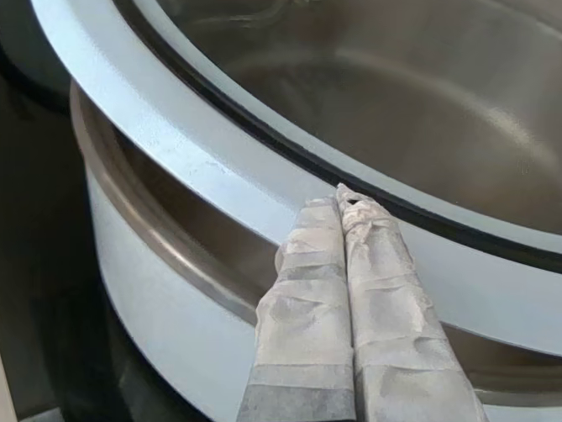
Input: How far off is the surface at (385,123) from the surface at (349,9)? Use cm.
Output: That's roughly 8.4 cm.
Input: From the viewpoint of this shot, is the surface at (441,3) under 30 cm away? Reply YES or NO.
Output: NO
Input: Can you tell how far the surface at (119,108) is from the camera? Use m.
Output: 0.162 m from the camera.
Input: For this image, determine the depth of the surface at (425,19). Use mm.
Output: Somewhere near 391 mm.
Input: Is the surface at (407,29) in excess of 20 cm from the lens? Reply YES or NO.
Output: YES
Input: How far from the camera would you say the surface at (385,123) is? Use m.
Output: That's 0.389 m.
